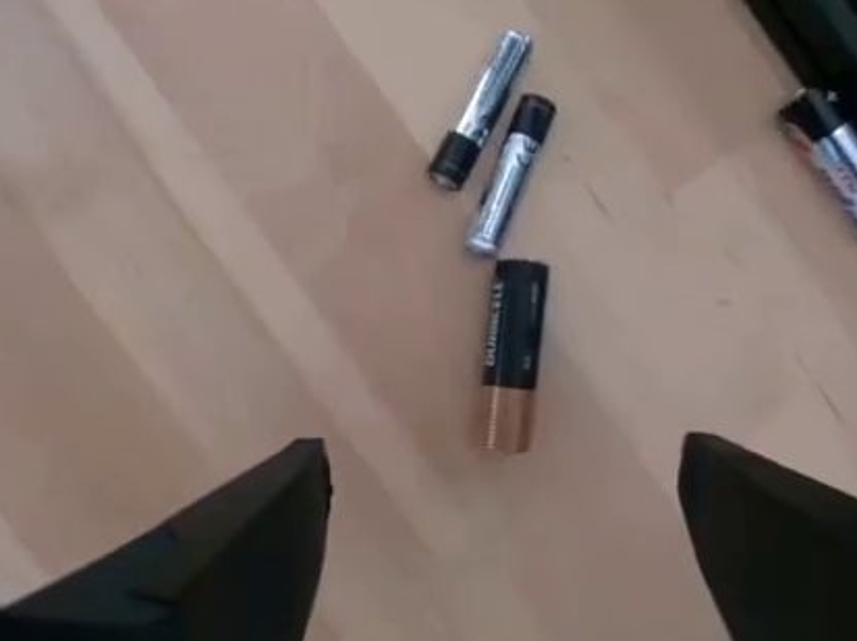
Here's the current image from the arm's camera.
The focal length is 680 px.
1. does the black-and-copper battery at pixel x=511, y=351 fall within 15 cm of gripper tips
Answer yes or no.
Yes.
